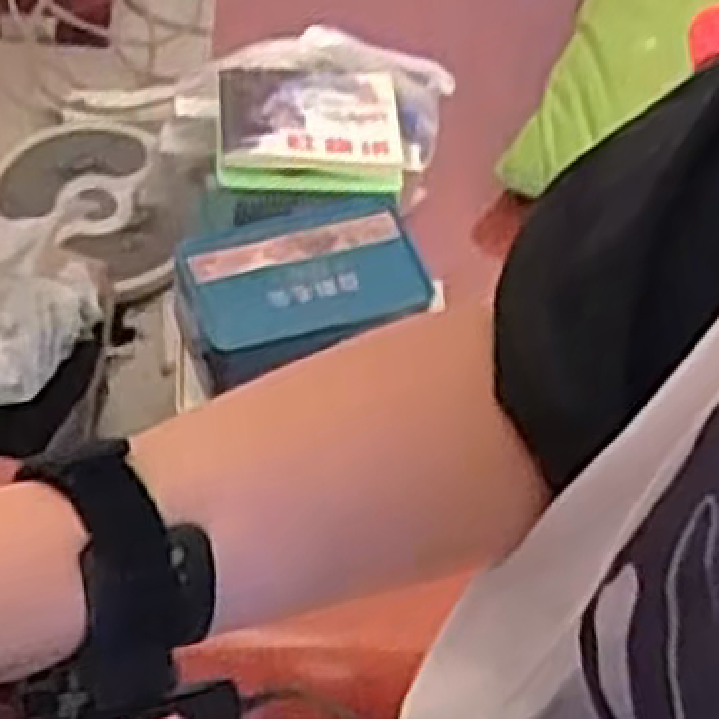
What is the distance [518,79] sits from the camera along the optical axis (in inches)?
65.80

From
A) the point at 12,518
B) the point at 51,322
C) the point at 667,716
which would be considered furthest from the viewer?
the point at 51,322

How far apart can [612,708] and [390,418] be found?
119 millimetres

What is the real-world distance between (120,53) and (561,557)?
1.595 m

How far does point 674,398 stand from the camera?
0.355m

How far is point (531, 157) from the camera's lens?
3.796 ft

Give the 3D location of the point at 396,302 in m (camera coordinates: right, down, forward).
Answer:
(0.021, -0.032, 0.825)

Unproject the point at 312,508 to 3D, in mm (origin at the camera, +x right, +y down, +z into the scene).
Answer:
(-13, 41, 382)

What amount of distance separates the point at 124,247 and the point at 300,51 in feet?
2.297

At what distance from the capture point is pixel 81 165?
172.8 cm

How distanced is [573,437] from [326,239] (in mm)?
488

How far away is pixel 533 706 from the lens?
346 millimetres

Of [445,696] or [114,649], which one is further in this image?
[445,696]

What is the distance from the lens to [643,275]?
14.03 inches

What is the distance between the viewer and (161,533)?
342 mm

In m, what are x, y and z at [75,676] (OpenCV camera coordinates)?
(-0.073, 0.082, 0.349)

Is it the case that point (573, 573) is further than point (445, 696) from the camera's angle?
No

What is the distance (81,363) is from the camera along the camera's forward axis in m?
1.287

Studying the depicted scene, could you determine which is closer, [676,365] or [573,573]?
[676,365]

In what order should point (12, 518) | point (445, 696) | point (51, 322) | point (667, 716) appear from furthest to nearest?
point (51, 322) > point (445, 696) > point (12, 518) > point (667, 716)

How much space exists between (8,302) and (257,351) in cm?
53.3

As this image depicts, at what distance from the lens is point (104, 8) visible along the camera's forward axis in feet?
6.270

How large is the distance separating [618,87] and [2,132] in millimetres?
867
